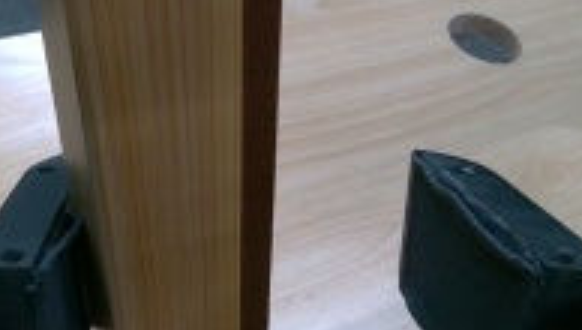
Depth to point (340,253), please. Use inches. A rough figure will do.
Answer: 12
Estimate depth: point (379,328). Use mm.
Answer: 296
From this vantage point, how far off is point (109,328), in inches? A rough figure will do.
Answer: 3
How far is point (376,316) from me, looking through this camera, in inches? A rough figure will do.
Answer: 12
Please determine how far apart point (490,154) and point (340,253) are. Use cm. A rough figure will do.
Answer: 12
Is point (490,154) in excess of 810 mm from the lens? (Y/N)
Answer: N
